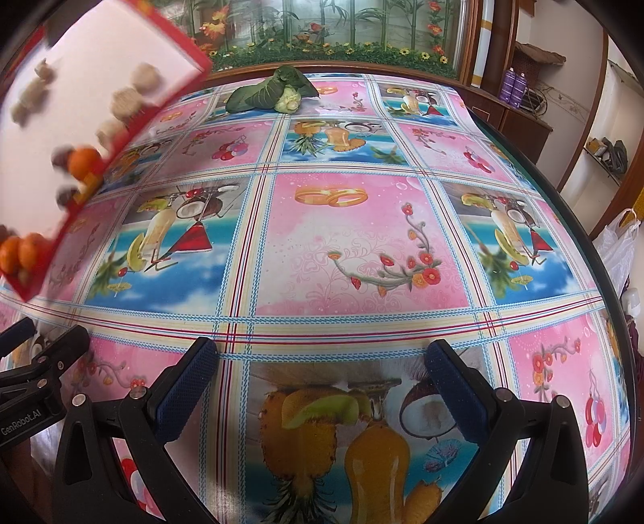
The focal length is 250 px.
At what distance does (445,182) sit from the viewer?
0.196 meters

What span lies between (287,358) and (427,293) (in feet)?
0.272

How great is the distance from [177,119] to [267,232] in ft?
1.232

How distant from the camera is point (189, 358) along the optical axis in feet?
0.278

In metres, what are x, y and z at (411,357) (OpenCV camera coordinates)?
(0.044, 0.042, 0.108)

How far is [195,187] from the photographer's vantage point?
0.617 ft

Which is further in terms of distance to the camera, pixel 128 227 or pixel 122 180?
pixel 122 180

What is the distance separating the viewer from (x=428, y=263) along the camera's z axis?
142 mm

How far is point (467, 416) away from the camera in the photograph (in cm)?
6.2

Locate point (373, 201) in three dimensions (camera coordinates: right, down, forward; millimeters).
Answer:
(40, -50, 175)

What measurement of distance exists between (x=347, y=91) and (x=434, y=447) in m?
0.453

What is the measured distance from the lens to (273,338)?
0.377 feet

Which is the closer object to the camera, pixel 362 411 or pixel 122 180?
pixel 362 411

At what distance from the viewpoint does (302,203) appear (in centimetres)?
17.2

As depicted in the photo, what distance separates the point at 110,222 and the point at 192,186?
0.303ft

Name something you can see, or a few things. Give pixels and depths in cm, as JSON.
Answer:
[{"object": "leafy green vegetable", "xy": [274, 95], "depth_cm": 27.2}]

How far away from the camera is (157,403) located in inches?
2.24

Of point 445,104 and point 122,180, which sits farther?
point 445,104
